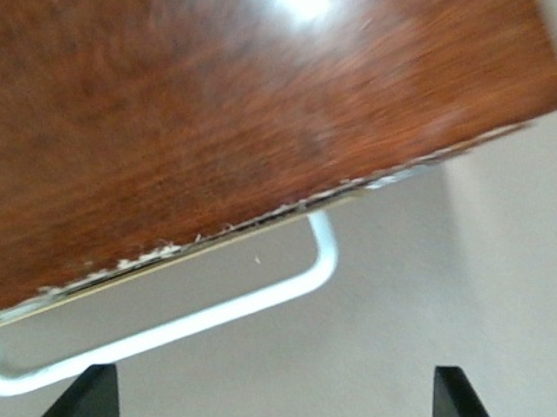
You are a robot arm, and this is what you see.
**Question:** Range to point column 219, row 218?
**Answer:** 17.5 cm.

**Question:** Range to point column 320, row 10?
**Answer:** 17.0 cm.

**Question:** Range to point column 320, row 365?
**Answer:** 38.3 cm.

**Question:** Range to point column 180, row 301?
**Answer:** 39.0 cm.

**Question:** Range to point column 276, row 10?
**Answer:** 17.1 cm.

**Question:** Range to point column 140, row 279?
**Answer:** 39.2 cm.

